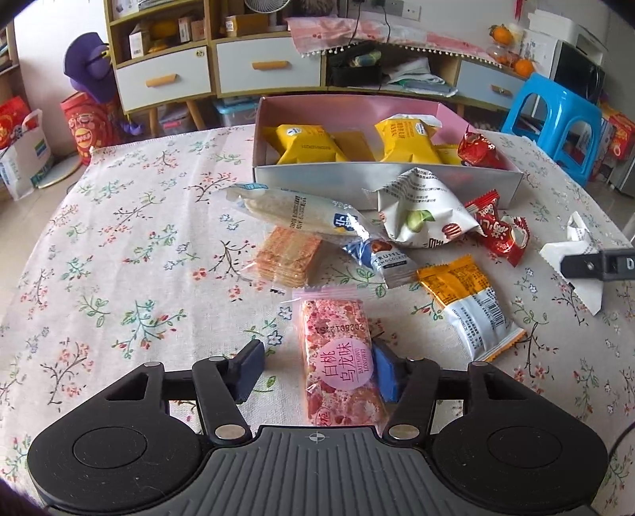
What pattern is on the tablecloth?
Small flowers and leafy sprigs
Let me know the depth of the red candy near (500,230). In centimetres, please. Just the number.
19.6
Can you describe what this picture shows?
A black gripper faces a table with assorted wrapped snacks, some lying loose and some in an open box, with cabinets and a blue stool behind.
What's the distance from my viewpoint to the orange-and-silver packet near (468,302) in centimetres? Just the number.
16.7
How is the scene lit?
Brightly, with soft, even light
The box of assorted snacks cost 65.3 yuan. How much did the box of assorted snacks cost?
65.3 yuan
